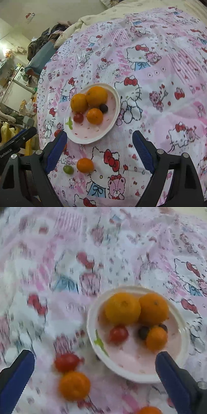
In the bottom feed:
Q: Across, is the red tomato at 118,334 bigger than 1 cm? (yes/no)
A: Yes
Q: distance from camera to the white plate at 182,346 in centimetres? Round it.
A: From where the picture was taken, the white plate at 182,346 is about 25 cm away.
